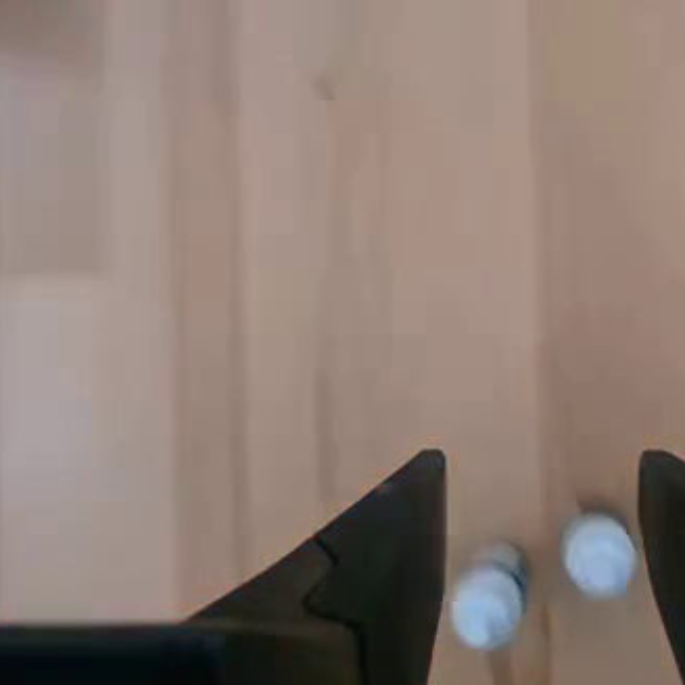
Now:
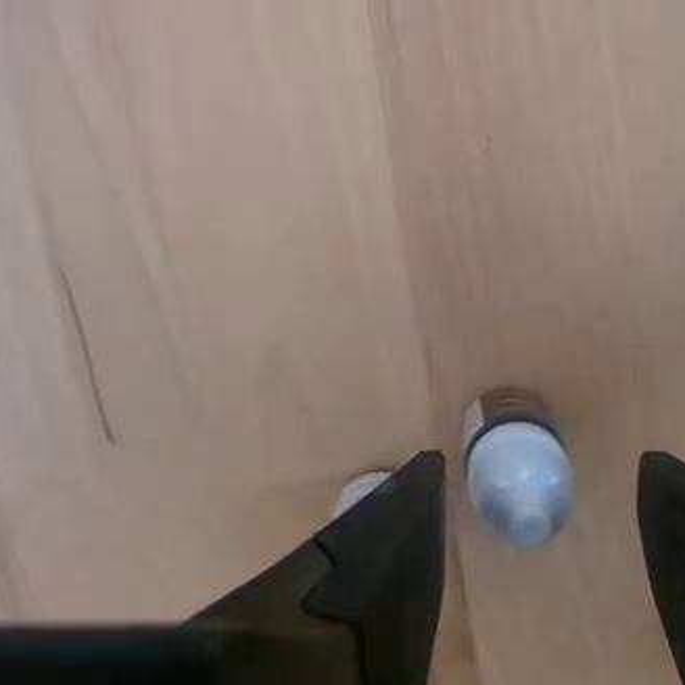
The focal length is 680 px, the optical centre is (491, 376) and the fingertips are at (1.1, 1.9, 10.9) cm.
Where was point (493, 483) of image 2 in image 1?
[580, 554]
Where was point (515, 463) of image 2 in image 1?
[597, 540]
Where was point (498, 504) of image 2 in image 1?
[580, 569]
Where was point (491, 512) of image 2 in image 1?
[576, 575]
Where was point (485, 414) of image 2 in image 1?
[581, 509]
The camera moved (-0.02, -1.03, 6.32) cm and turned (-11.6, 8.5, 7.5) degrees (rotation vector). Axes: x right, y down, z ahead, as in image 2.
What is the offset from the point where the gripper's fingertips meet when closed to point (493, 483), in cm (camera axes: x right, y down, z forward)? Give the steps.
In image 1: (580, 554)
Lens distortion: small
Corrected for the turn = (580, 554) rotated by (11.6, -8.5, -7.5) degrees = (490, 406)
Disparity in y = 406 - 483 = -77 px
Pixels from centre = 406 - 376 = 30 px
Depth = (focal length × move down - pixels from centre × move ahead) / disparity = (680 × (-1.03) - 30 × 6.32) / (-77) = (-700.4 - 189.6) / (-77) = -890 / (-77) = 11.6 cm
Right of the camera = (x - centre x) × depth / focal length = (493 - 491) × 11.6 / 680 = 0.0 cm
Down from the camera = (y - centre y) × depth / focal length = (483 - 376) × 11.6 / 680 = 1.8 cm
Offset = (right, down, depth) - fingertips = (0.0, 1.8, 11.6) - (1.1, 1.9, 10.9) = (-1.1, -0.1, 0.7) cm
Between the fingers? maybe
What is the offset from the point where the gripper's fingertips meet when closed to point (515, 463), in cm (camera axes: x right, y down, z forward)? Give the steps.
In image 1: (597, 540)
Lens distortion: small
Corrected for the turn = (597, 540) rotated by (11.6, -8.5, -7.5) degrees = (505, 390)
Disparity in y = 390 - 463 = -73 px
Pixels from centre = 390 - 376 = 14 px
Depth = (focal length × move down - pixels from centre × move ahead) / disparity = (680 × (-1.03) - 14 × 6.32) / (-73) = (-700.4 - 88.48) / (-73) = -788.88 / (-73) = 10.8 cm
Right of the camera = (x - centre x) × depth / focal length = (515 - 491) × 10.8 / 680 = 0.4 cm
Down from the camera = (y - centre y) × depth / focal length = (463 - 376) × 10.8 / 680 = 1.4 cm
Offset = (right, down, depth) - fingertips = (0.4, 1.4, 10.8) - (1.1, 1.9, 10.9) = (-0.7, -0.5, -0.1) cm
Between the fingers? yes
